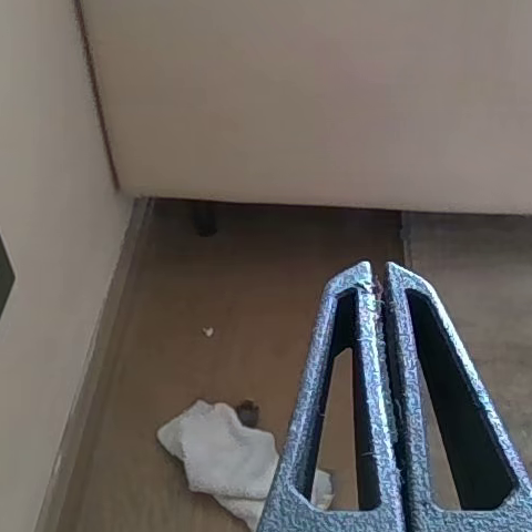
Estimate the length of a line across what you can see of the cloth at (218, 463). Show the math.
True size ≈ 9.6 cm
Edges: (198, 492), (245, 427)
Apparent size = sqrt((245 - 198)^2 + (492 - 427)^2) = 80 px
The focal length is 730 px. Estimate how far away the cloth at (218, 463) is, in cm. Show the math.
Depth = focal length * true size / apparent size = 730 * 9.6 / 80 = 87.6 cm
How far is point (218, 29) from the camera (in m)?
0.792
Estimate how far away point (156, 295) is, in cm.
105.6
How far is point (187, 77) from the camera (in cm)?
83.4
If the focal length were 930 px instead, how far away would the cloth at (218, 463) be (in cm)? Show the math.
Depth = focal length * true size / apparent size = 930 * 9.6 / 80 = 111.6 cm
